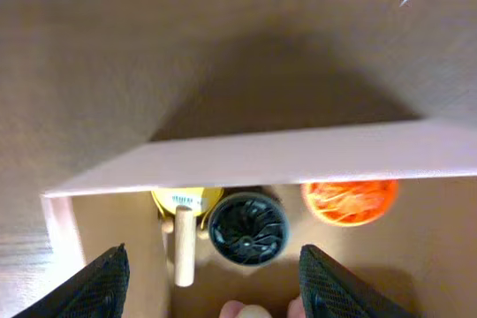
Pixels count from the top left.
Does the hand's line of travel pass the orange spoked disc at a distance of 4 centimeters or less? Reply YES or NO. NO
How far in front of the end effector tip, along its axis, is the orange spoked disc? Along the tool axis, the orange spoked disc sits beyond the tool tip by 7.1 centimeters.
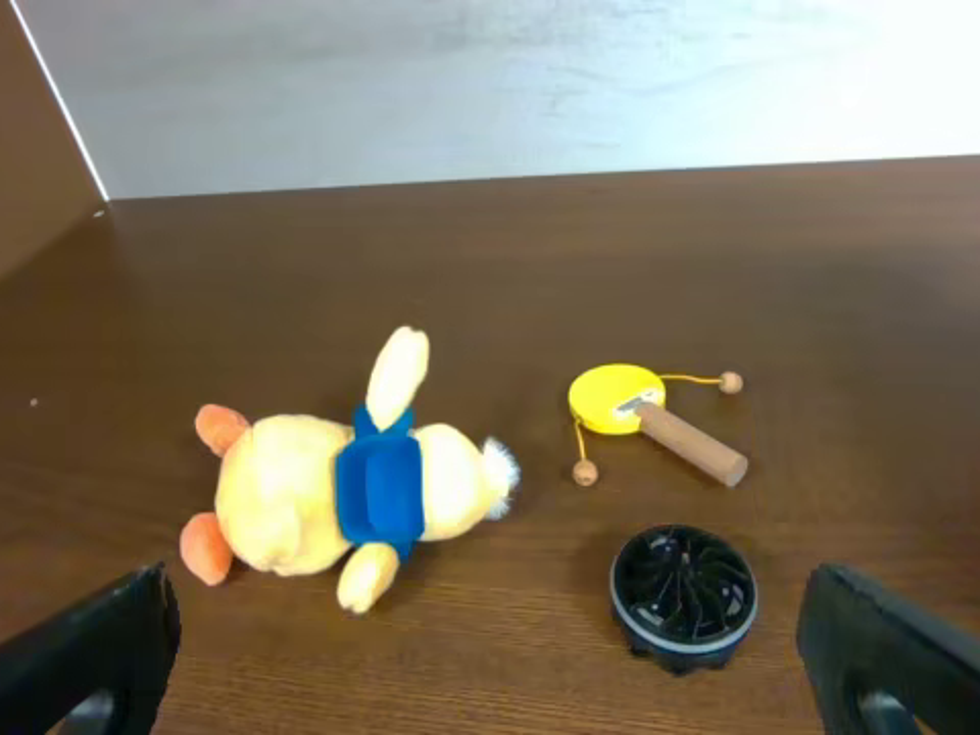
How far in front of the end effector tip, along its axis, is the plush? Along the tool axis, the plush sits beyond the tool tip by 14.4 centimeters.
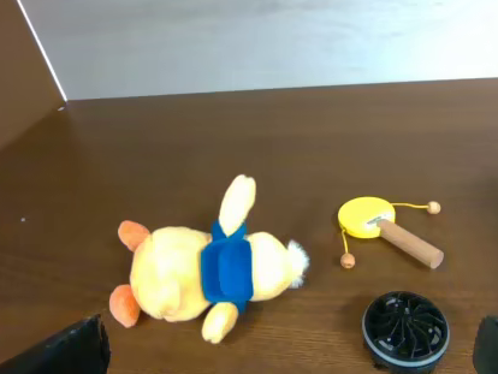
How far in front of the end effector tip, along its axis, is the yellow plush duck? Along the tool axis, the yellow plush duck sits beyond the tool tip by 14.5 centimeters.
